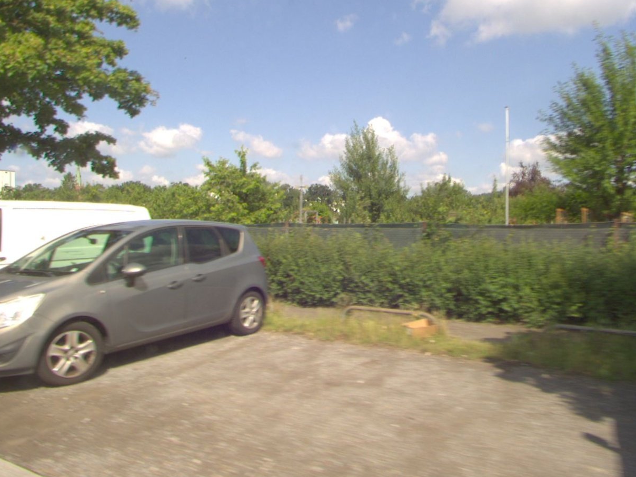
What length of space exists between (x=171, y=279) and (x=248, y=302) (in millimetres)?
1462

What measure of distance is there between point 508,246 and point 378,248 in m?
2.23

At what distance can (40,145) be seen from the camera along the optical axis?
11.0 m

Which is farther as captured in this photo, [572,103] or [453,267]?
[572,103]

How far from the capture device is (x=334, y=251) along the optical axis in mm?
9804

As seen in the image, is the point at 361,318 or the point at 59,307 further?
the point at 361,318

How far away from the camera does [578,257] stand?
783 cm

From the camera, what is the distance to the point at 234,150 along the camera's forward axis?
2012cm

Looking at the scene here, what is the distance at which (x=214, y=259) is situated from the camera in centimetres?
686

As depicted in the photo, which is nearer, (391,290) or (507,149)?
(391,290)

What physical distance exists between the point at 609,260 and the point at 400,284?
3.28m

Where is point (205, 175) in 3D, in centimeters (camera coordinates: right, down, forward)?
(-449, -241, 2081)

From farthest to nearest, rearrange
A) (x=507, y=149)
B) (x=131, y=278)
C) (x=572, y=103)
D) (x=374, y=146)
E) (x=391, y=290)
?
(x=374, y=146)
(x=507, y=149)
(x=572, y=103)
(x=391, y=290)
(x=131, y=278)

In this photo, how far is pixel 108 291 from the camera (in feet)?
18.2

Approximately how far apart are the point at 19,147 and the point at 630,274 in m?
11.5

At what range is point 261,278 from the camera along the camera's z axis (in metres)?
7.57

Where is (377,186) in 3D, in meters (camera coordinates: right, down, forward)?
(3.87, -3.23, 33.17)

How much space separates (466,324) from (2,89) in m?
8.26

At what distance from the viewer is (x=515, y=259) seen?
26.7 feet

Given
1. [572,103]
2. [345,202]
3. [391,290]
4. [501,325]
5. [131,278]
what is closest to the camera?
[131,278]

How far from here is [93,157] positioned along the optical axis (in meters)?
11.7

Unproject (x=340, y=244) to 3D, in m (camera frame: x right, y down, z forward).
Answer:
(0.44, 0.11, 9.85)

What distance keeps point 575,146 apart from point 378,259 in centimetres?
494
